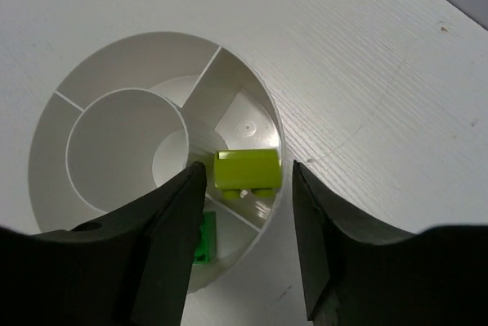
From the hand's current position, the dark-green brick is to the left.
From the hand's current position, the dish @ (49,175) is to the left.
The dish lies ahead of the gripper tips, along the gripper axis, by 2.0cm.
